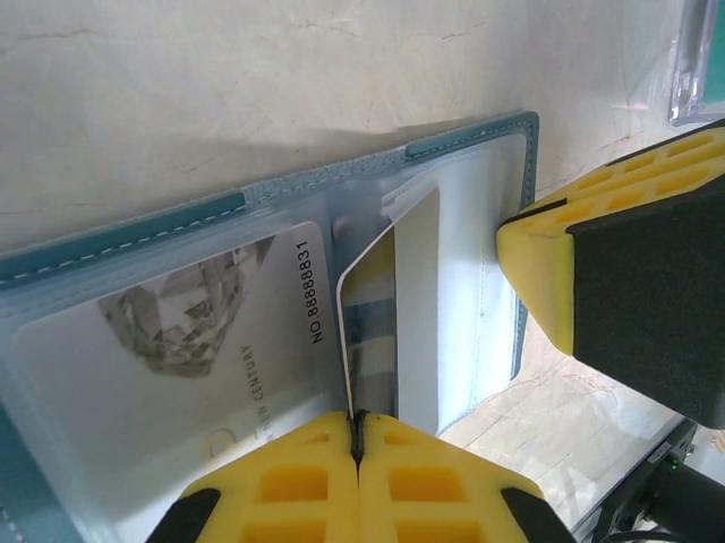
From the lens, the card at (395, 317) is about 12.1cm away.
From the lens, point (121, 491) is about 8.8cm away.
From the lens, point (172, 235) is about 8.3cm away.
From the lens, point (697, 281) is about 8.9cm away.
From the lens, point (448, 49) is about 11.0cm away.
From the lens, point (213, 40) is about 7.7cm away.
